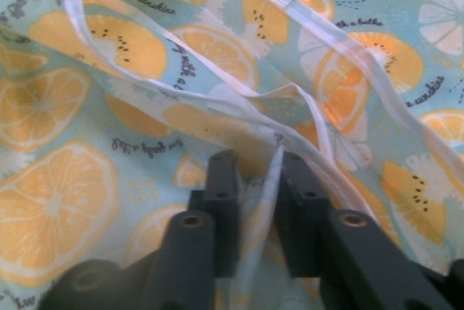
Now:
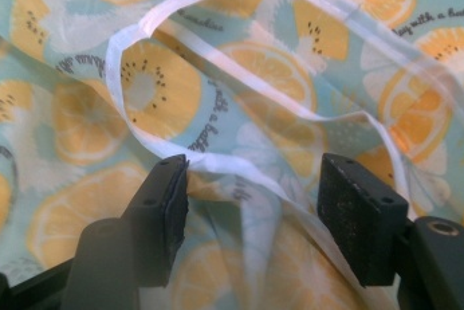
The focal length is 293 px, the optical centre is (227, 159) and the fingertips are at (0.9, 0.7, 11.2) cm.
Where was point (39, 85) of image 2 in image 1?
out of view
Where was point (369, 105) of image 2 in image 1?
[305, 84]
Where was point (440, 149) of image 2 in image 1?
[362, 118]
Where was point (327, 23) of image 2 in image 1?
[270, 11]
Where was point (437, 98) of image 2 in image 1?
[359, 74]
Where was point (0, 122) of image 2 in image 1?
out of view
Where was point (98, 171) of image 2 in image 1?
[46, 153]
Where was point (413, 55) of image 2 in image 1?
[340, 37]
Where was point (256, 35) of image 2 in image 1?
[206, 20]
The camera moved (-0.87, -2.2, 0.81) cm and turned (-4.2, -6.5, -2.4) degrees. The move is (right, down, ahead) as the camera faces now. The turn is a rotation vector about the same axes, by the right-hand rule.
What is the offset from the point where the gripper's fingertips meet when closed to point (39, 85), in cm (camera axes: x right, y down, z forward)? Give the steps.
Match in image 1: out of view, so can't triangulate
Depth by eye ≈ 12.2 cm
Right of the camera = (x − centre x) × depth ÷ focal length = (39 − 227) × 12.2 ÷ 293 = -7.8 cm
Down from the camera = (y − centre y) × depth ÷ focal length = (85 − 159) × 12.2 ÷ 293 = -3.1 cm
From the fingertips = (right, down, depth) − fingertips = (-7.8, -3.1, 12.2) − (0.9, 0.7, 11.2) = (-8.7, -3.8, 1.0) cm
Is that point where the fingertips would close? no
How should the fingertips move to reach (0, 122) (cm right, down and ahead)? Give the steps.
Match in image 1: out of view, so can't triangulate
Depth by eye ≈ 10.3 cm
Right of the camera = (x − centre x) × depth ÷ focal length = (0 − 227) × 10.3 ÷ 293 = -8.0 cm
Down from the camera = (y − centre y) × depth ÷ focal length = (122 − 159) × 10.3 ÷ 293 = -1.3 cm
From the fingertips = (right, down, depth) − fingertips = (-8.0, -1.3, 10.3) − (0.9, 0.7, 11.2) = (-8.9, -2.0, -0.9) cm
Is that point where the fingertips would close? no
